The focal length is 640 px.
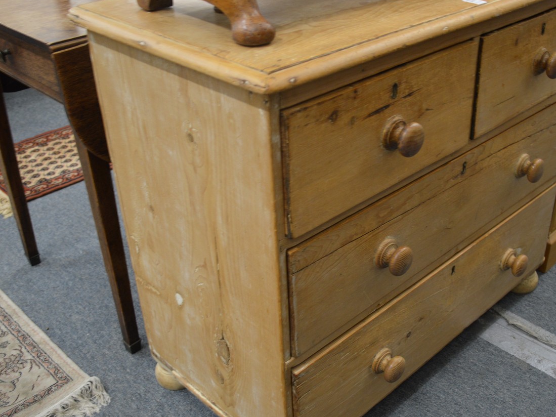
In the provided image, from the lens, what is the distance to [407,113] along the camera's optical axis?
0.99 meters

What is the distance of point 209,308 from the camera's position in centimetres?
113

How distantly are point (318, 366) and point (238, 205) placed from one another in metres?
0.33

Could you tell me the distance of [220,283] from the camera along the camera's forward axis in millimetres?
1063

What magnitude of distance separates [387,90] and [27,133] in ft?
7.00

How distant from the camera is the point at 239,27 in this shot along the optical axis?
2.84ft

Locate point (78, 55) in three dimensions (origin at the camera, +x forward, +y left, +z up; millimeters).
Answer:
(1194, 358, 275)

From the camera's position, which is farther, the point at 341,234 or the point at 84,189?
the point at 84,189

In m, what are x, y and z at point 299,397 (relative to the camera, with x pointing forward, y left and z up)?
(1.06, -0.04, -0.31)

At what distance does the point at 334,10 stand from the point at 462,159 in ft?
1.20

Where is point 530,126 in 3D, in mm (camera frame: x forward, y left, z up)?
(1318, -534, 173)

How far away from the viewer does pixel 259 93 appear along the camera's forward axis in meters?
0.78

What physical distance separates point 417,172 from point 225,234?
344 mm

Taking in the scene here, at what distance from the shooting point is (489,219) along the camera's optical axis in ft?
4.40

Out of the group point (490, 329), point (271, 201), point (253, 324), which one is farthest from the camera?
point (490, 329)

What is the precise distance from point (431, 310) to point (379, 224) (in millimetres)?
340

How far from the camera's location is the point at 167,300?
4.14ft

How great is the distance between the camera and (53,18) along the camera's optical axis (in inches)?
52.6

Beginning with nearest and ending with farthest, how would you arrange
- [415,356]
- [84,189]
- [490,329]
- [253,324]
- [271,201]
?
[271,201], [253,324], [415,356], [490,329], [84,189]

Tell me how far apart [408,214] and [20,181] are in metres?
1.13

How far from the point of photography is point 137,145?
1098mm

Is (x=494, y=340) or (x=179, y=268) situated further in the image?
(x=494, y=340)

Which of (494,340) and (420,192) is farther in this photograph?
(494,340)
